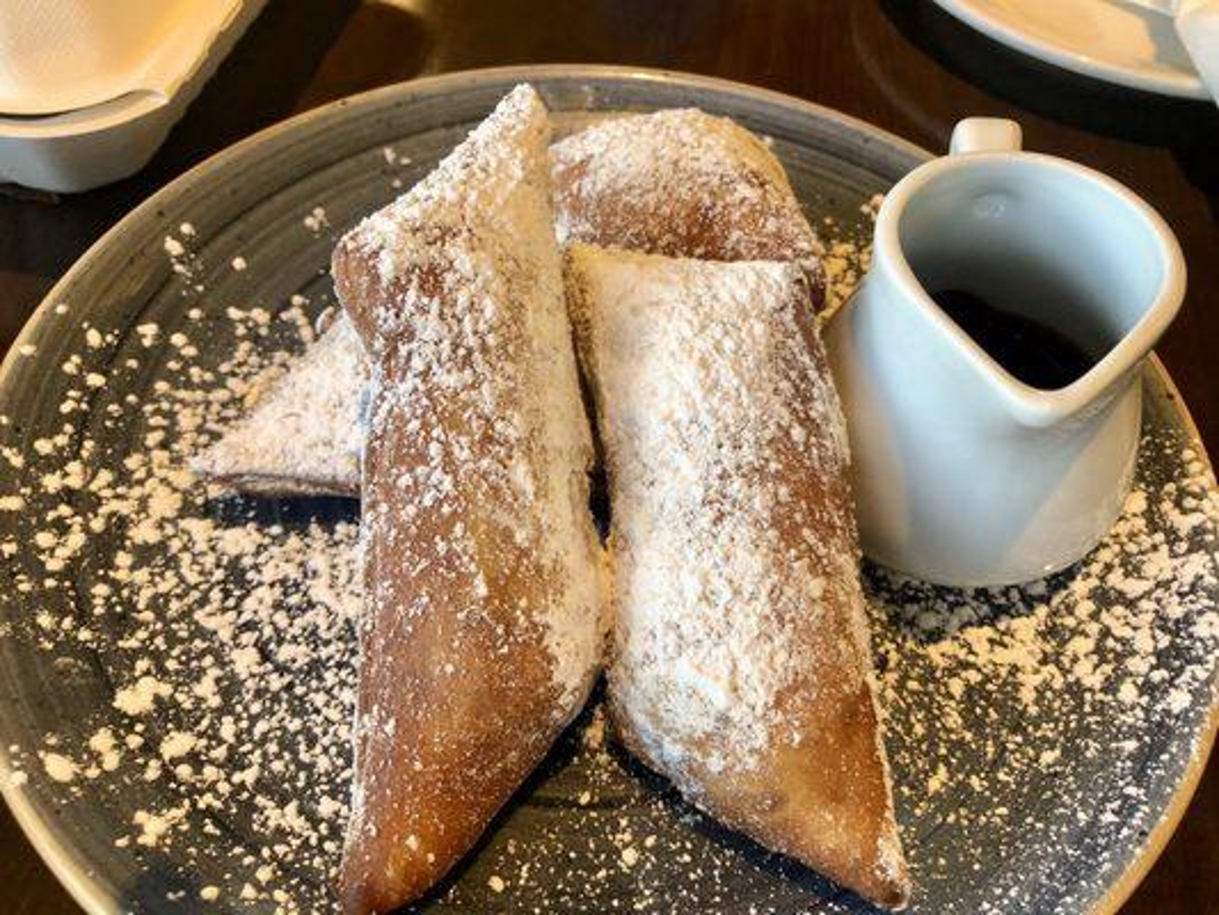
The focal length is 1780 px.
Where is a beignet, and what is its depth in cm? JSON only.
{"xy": [737, 557], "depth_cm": 30.1}
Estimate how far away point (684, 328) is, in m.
0.320
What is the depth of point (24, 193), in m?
0.405
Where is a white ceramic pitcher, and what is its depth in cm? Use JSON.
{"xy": [959, 403], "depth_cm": 30.4}
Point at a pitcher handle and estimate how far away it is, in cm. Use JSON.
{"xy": [986, 136], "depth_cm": 34.6}
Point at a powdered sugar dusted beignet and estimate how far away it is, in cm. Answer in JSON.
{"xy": [465, 506], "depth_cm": 29.8}
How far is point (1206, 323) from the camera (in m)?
0.421
